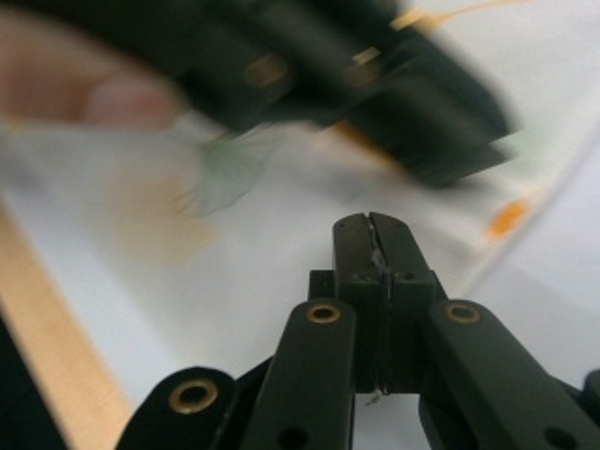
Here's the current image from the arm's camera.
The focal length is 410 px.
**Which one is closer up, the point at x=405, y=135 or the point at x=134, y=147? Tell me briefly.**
Pretty sure it's the point at x=405, y=135.

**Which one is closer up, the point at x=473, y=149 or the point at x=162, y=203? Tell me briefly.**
Pretty sure it's the point at x=473, y=149.

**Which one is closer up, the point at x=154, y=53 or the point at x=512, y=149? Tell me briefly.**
Pretty sure it's the point at x=154, y=53.

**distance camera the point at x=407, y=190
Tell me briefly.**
It's about 12.4 centimetres away.

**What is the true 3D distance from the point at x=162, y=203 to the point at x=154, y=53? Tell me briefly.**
roughly 8.9 centimetres

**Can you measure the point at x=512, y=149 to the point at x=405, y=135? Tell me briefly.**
Looks like 4.3 centimetres.

